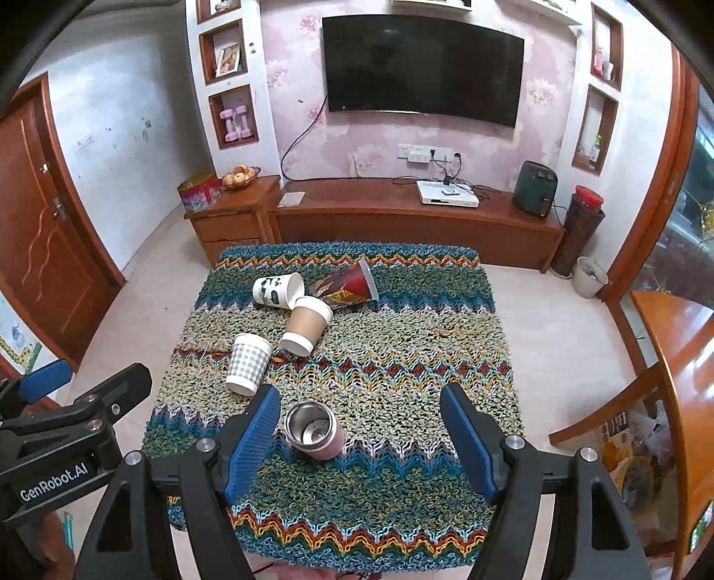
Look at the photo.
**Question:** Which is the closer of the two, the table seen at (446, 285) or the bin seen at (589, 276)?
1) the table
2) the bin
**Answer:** 1)

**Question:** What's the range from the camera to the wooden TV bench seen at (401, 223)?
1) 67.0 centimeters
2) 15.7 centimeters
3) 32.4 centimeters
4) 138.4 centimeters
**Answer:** 4)

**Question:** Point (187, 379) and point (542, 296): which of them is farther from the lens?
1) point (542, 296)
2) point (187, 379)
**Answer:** 1)

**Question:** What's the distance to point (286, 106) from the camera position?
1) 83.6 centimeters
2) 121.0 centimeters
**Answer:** 2)

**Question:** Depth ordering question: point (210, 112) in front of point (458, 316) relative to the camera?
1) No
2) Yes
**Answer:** 1)

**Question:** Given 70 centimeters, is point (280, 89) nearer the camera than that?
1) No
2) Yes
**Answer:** 1)

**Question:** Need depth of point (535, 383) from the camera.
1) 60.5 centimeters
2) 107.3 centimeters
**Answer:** 2)

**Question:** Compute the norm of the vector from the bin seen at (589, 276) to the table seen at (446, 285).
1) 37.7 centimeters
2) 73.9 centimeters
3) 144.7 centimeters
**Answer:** 3)

